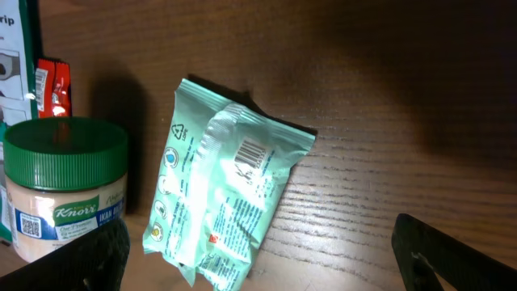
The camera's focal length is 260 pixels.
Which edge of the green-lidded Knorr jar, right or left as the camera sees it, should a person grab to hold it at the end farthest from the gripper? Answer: Left.
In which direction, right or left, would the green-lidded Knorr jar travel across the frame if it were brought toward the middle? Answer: Right.
